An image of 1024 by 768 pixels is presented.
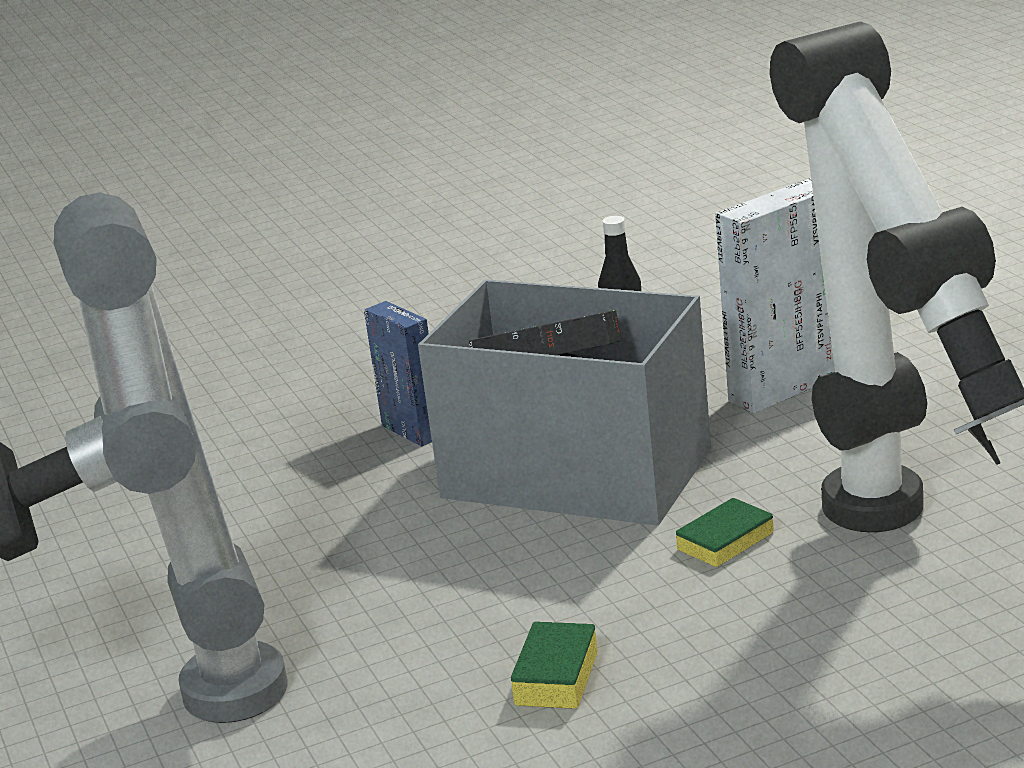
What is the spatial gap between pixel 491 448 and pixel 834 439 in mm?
430

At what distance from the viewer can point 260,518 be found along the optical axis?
2.581 meters

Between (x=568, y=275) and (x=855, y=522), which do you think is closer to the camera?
(x=855, y=522)

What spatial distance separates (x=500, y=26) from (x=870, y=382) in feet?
7.641

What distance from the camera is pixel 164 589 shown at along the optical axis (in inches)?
96.42

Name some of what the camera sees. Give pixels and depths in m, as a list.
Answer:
- sponge [724,532]: 2.372 m

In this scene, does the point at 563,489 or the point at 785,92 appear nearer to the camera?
the point at 785,92

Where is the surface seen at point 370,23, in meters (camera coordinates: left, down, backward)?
(0.326, -0.831, -4.608)

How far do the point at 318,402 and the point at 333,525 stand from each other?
36.0 cm

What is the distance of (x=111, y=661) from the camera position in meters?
2.317

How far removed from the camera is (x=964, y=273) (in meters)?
2.115

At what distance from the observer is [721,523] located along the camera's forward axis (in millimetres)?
2391

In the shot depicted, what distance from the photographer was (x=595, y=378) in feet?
7.857

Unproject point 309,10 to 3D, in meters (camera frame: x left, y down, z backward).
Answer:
(0.483, -0.890, -4.768)

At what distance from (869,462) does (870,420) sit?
7.0cm

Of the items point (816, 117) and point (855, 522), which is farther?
point (855, 522)

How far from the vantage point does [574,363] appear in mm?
2397

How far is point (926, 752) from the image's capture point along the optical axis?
2003 mm
